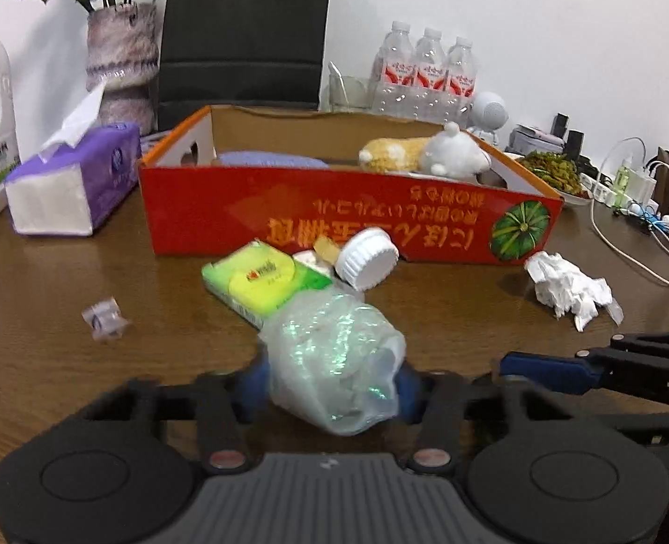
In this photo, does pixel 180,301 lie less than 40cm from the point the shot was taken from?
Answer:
Yes.
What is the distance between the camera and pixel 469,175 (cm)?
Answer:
About 31.7cm.
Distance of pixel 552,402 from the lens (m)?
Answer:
About 0.076m from the camera.
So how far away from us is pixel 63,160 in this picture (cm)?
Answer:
Maybe 21.2cm.
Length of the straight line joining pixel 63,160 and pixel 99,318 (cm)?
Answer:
Around 14.9cm.
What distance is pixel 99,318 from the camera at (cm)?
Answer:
The depth is 17.5cm.
